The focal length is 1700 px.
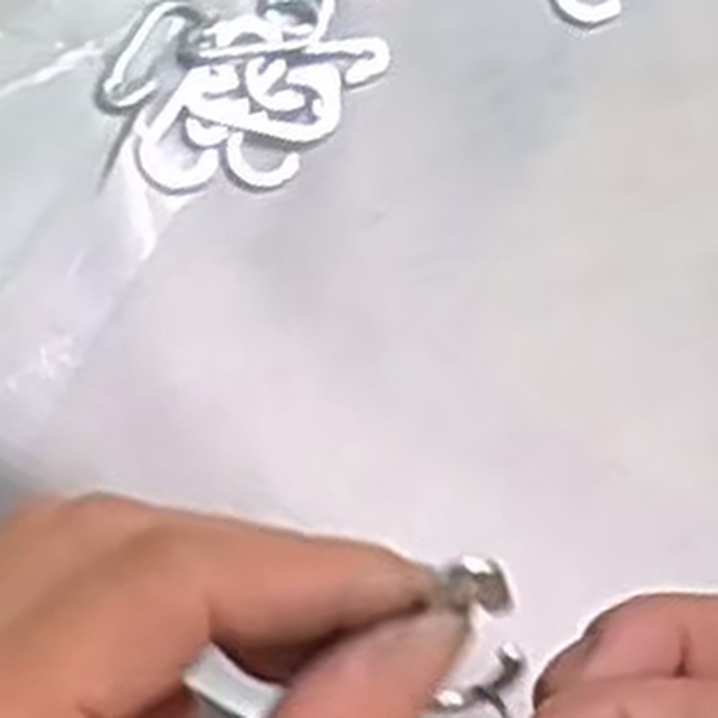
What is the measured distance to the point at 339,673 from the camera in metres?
0.218

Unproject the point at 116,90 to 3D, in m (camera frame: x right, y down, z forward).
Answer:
(-0.059, -0.066, 0.413)

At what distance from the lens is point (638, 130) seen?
0.428 m

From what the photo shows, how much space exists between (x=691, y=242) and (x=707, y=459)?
0.183ft

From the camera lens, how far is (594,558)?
1.256 feet

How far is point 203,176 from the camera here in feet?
1.335

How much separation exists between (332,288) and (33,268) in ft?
0.229

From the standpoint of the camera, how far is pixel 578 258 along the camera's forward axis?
1.346ft

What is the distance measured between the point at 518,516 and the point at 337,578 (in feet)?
0.550

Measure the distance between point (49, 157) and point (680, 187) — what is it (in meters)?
0.153

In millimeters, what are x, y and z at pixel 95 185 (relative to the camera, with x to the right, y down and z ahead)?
(-63, -42, 402)

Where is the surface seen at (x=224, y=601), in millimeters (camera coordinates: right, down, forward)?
(-17, 30, 211)

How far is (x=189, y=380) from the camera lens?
1.251 ft

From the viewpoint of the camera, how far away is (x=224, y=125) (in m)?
0.412

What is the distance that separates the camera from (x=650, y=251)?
41.6 cm

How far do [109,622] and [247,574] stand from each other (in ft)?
0.064

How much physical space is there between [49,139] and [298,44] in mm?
67

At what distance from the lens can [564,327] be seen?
40.1 cm
